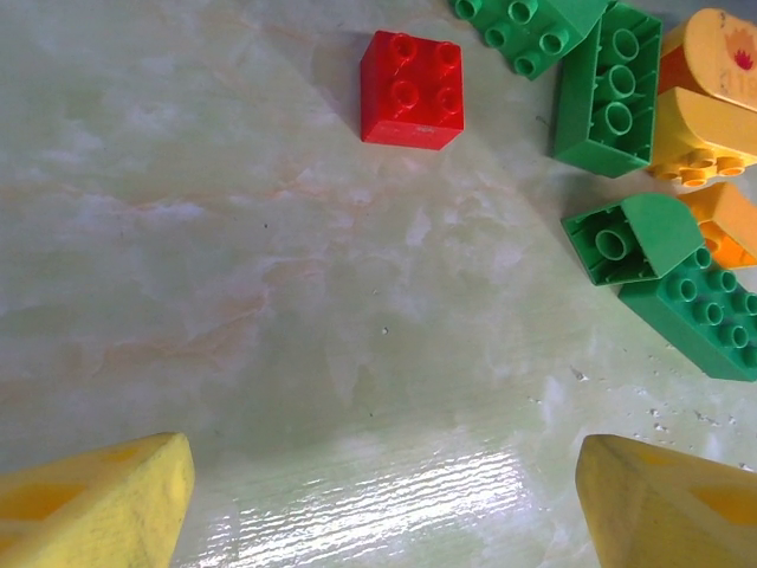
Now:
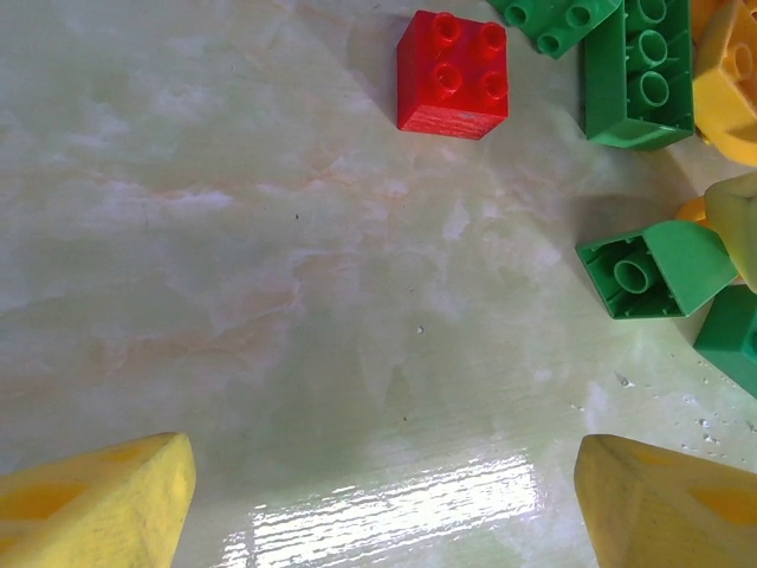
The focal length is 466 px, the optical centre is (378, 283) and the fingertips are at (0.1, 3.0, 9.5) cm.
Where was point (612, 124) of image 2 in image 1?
[574, 144]
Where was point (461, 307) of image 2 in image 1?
[424, 308]
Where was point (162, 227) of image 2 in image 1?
[136, 238]
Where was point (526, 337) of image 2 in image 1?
[487, 336]
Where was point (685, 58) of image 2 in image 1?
[650, 96]
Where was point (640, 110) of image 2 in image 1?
[603, 135]
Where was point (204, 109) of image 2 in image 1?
[175, 125]
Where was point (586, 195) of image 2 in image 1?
[542, 201]
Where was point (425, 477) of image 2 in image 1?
[391, 469]
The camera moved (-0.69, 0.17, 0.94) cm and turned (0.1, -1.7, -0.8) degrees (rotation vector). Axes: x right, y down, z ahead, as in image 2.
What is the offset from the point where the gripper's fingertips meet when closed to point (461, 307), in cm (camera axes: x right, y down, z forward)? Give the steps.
Match in image 1: (424, 308)
Lens distortion: small
Without the rotation = (424, 308) rotated by (-0.1, 1.7, 0.8) degrees = (438, 310)
Disparity in x = 438 - 461 = -23 px
Pixels from centre = 438 - 378 = 60 px
Depth = (focal length · move right - pixels from centre · move ahead) / disparity = (466 · (-0.69) - 60 · 0.94) / (-23) = (-321.54 - 56.4) / (-23) = -377.94 / (-23) = 16.4 cm
Right of the camera = (x - centre x) · depth / focal length = (461 - 378) · 16.4 / 466 = 2.9 cm
Down from the camera = (y - centre y) · depth / focal length = (307 - 283) · 16.4 / 466 = 0.8 cm
From the fingertips = (right, down, depth) - fingertips = (2.9, 0.8, 16.4) - (0.1, 3.0, 9.5) = (2.8, -2.2, 6.9) cm
Is that point where the fingertips would close? no
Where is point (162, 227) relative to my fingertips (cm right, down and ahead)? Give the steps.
Match in image 1: (136, 238)
Lens distortion: small
Without the rotation = (136, 238) rotated by (-0.1, 1.7, 0.8) degrees = (154, 236)
Disparity in y = 236 - 227 = 9 px, too small to triangulate
Depth by eye ≈ 13.5 cm
Right of the camera = (x - centre x) · depth / focal length = (162 - 378) · 13.5 / 466 = -6.3 cm
Down from the camera = (y - centre y) · depth / focal length = (227 - 283) · 13.5 / 466 = -1.6 cm
From the fingertips = (right, down, depth) - fingertips = (-6.3, -1.6, 13.5) - (0.1, 3.0, 9.5) = (-6.4, -4.6, 4.0) cm
Is that point where the fingertips would close? no
